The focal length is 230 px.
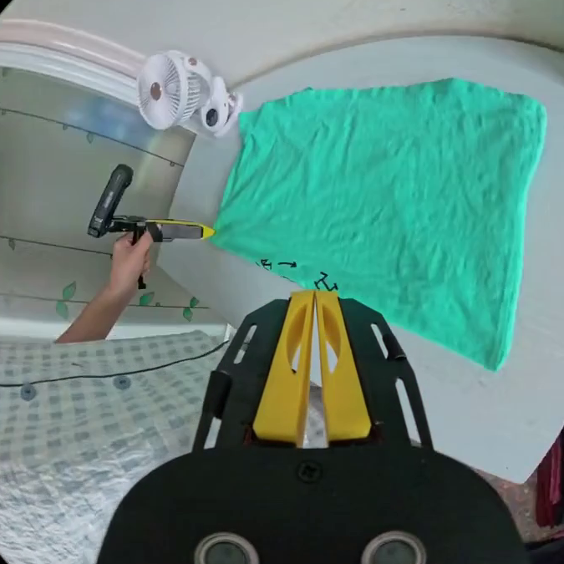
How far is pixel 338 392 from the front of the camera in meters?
0.07

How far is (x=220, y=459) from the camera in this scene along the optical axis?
0.05 meters

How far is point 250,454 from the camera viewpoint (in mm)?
48

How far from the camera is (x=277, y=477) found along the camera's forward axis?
42 mm

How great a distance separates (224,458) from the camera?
47mm

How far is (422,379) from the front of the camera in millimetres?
208

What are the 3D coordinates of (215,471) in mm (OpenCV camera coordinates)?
(-17, 45, 44)

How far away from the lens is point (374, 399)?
0.06 m

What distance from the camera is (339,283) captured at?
27.7 cm

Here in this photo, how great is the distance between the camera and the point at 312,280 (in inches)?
11.96

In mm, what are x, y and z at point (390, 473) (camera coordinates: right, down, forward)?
(24, 44, 39)
